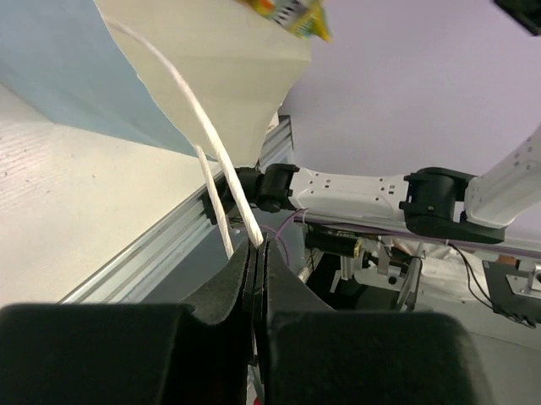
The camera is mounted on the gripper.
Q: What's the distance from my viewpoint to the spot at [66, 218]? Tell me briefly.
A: The depth of the spot at [66, 218] is 38.5 centimetres.
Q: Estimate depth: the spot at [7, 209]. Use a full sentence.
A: In this image, the depth of the spot at [7, 209] is roughly 33.0 centimetres.
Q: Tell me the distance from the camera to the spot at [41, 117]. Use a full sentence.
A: The estimated depth of the spot at [41, 117] from the camera is 34.7 centimetres.
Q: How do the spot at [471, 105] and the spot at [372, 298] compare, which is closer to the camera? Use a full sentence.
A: In this photo, of the spot at [471, 105] and the spot at [372, 298], the one closer to the camera is the spot at [471, 105].
